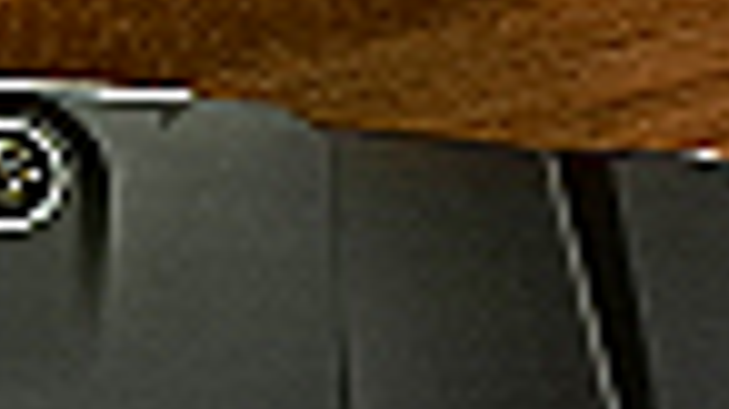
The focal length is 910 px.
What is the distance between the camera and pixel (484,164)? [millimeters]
approximately 589 mm
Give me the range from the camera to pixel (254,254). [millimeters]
approximately 465 mm
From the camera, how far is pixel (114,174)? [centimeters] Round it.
approximately 45 cm
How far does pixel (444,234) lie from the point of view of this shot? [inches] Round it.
approximately 22 in
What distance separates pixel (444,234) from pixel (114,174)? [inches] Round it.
approximately 8 in
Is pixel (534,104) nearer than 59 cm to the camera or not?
no
